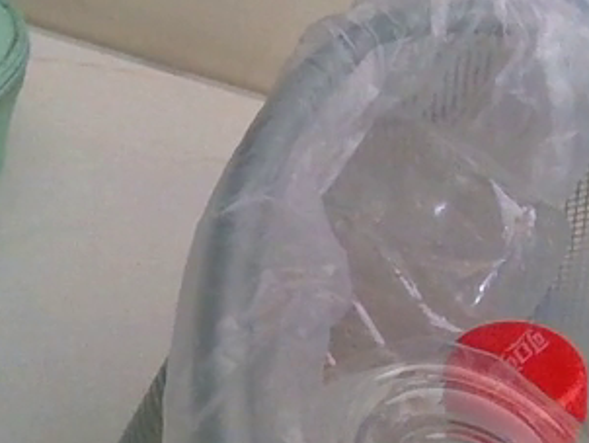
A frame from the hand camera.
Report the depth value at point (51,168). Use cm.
45.8 cm.
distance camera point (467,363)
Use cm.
15.6 cm.
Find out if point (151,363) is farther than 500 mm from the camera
No.
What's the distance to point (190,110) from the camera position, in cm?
54.1 cm.
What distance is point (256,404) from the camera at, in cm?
10.0 cm.
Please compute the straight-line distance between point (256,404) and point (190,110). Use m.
0.457 m.
